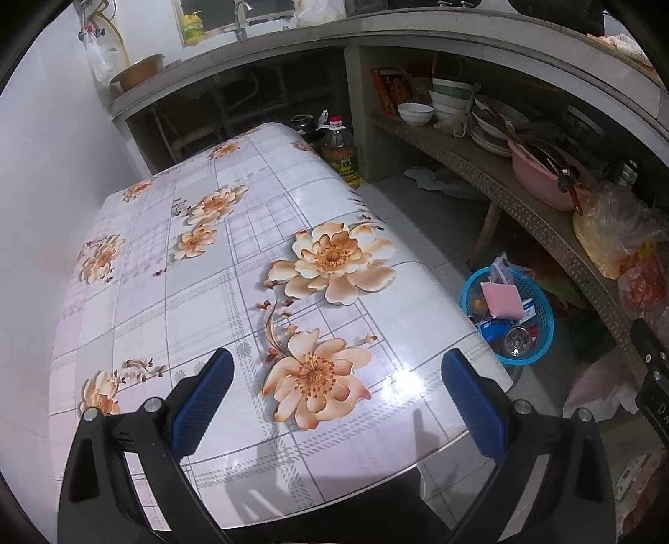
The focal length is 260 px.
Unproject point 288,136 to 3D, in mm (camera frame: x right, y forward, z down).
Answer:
(-104, 508, -330)

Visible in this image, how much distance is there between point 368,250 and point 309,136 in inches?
38.86

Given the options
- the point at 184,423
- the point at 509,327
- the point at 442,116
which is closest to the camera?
the point at 184,423

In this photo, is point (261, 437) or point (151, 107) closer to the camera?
point (261, 437)

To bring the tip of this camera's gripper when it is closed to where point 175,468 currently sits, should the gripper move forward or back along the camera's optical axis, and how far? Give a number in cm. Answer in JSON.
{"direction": "back", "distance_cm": 8.9}

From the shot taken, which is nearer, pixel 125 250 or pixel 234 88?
pixel 125 250

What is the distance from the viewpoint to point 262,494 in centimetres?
13.7

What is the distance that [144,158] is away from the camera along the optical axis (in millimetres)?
820

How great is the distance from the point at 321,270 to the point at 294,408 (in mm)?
134

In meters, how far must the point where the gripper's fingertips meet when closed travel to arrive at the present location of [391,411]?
0.081

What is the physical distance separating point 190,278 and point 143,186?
0.478 metres

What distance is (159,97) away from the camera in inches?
25.43

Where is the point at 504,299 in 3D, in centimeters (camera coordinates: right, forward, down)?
(35.7, 46.0, 3.5)

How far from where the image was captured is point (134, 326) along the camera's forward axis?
243 millimetres

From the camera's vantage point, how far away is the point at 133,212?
426 mm

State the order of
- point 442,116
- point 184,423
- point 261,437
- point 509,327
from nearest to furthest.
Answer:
1. point 184,423
2. point 261,437
3. point 509,327
4. point 442,116

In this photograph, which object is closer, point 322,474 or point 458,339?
point 322,474

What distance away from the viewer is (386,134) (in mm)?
951

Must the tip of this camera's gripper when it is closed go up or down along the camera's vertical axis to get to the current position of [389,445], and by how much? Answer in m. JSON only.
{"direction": "down", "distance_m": 0.080}

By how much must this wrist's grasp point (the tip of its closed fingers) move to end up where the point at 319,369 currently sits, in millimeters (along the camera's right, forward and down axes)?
(-12, 66, 33)

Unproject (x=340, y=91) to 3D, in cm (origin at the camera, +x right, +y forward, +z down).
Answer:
(3.1, 116.3, -107.8)

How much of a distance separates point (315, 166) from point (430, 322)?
314 millimetres

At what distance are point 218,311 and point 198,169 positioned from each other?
0.417 meters

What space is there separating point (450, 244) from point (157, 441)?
0.950 m

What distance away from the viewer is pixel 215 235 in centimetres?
31.7

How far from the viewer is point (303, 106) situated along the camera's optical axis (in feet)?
3.791

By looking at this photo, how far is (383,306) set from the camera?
22.1cm
